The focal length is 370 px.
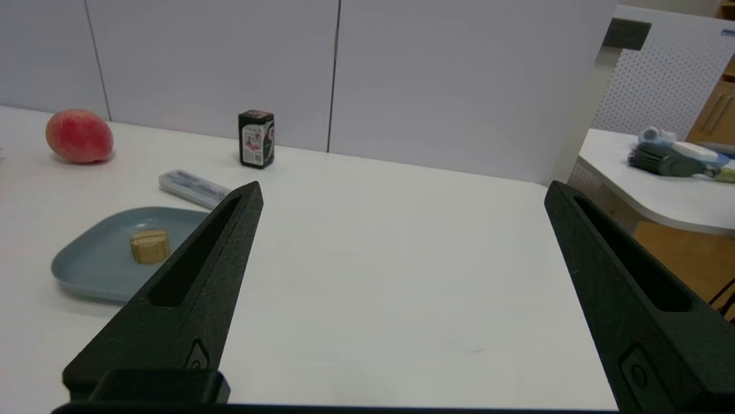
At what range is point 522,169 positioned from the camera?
665mm

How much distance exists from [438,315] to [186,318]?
0.31 metres

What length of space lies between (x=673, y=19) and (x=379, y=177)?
4.104 feet

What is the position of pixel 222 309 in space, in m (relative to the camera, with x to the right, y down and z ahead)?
(-0.035, 0.024, 0.087)

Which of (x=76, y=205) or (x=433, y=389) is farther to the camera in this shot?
(x=76, y=205)

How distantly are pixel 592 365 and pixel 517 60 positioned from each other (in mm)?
449

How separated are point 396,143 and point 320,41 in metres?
0.21

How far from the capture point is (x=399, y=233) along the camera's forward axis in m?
0.47

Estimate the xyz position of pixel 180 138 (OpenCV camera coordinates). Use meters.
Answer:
(-0.333, -0.124, 0.650)

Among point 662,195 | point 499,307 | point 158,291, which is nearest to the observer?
point 158,291

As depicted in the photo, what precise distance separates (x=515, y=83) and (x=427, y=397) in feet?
1.66

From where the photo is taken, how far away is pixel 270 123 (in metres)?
0.56

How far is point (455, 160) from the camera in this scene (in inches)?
26.29

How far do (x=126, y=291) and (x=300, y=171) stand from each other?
33.1 cm

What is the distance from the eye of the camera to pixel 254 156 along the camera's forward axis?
56.6 centimetres

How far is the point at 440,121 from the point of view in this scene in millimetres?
635

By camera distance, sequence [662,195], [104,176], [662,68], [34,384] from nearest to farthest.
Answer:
[34,384]
[104,176]
[662,195]
[662,68]

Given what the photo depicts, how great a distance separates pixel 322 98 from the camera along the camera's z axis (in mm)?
632

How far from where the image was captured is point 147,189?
48.4 cm

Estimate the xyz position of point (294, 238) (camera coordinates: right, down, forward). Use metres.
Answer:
(-0.088, 0.033, 0.429)

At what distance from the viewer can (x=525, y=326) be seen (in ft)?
1.15

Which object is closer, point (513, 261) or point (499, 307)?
point (499, 307)
